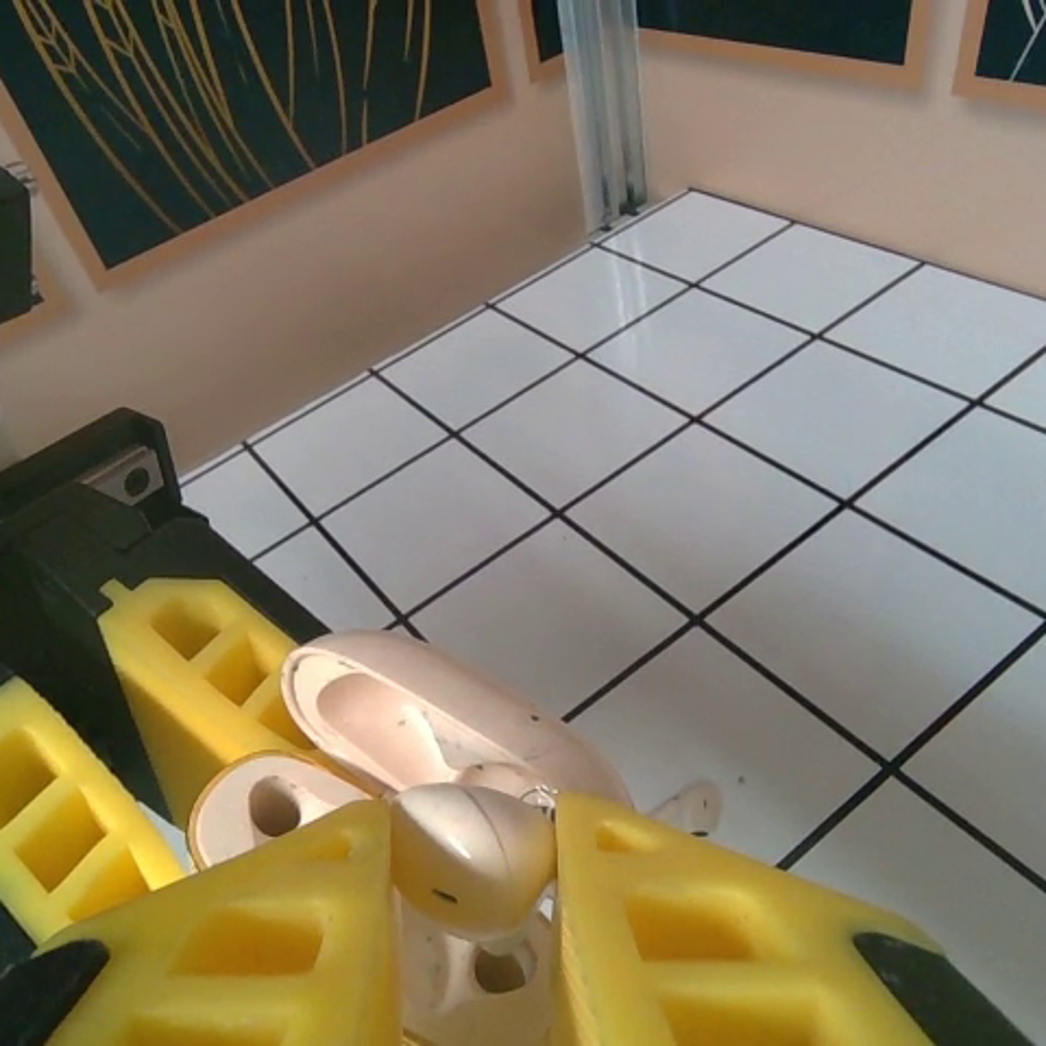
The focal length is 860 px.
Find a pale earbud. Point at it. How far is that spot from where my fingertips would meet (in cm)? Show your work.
Where the fingertips would meet: at (471, 849), depth ≈ 9.3 cm
Pale earbud: at (469, 848), depth ≈ 8.2 cm
Ahead = object depth - fingertip depth = 8.2 - 9.3 = -1.1 cm
Right of the fingertips ≈ 0.0 cm
Down from the fingertips ≈ -0.4 cm
Total distance = √(ahead² + right² + down²) = √((-1.1)² + 0.0² + (-0.4)²) = 1.2 cm
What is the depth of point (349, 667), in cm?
11.3
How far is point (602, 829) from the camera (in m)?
0.081
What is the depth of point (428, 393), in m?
0.562
